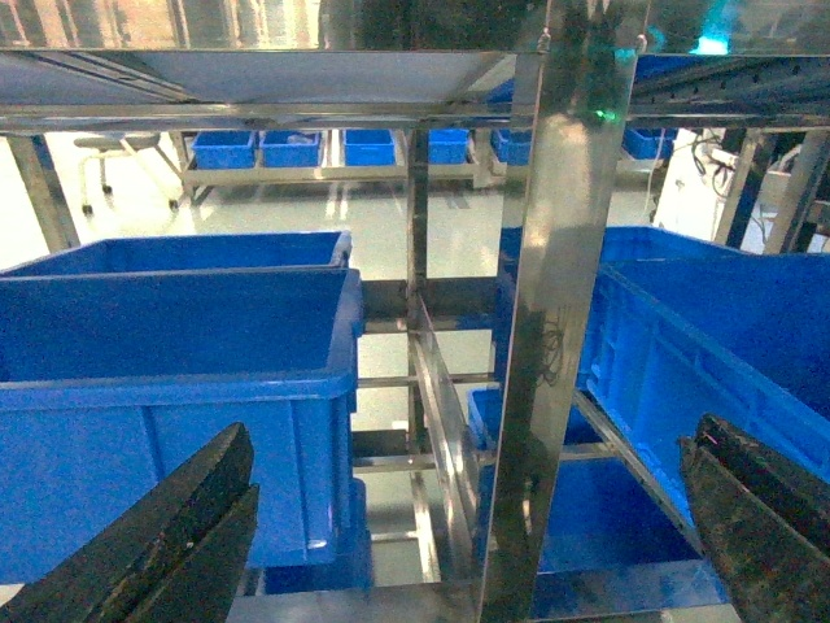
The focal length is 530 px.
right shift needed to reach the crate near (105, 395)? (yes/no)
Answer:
no
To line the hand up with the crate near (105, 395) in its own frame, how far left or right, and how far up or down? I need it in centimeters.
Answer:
left: 21.7, down: 14.2
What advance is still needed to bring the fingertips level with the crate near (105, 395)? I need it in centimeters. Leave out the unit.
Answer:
19.5
